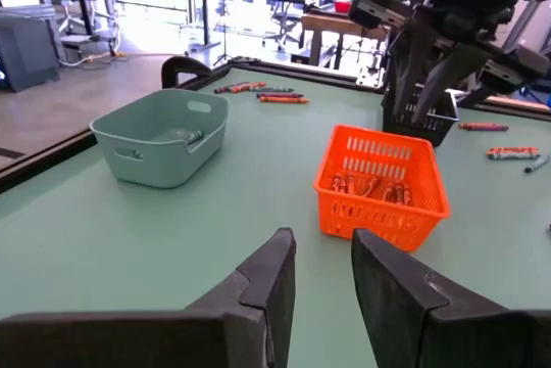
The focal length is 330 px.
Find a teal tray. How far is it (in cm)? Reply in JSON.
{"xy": [152, 158], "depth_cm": 34.6}
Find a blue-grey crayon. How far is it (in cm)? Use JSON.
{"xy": [542, 158], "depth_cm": 52.7}
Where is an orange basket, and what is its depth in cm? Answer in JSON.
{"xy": [367, 154], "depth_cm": 42.4}
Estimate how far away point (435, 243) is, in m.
0.356
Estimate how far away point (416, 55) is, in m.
0.323
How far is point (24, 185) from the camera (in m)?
0.374
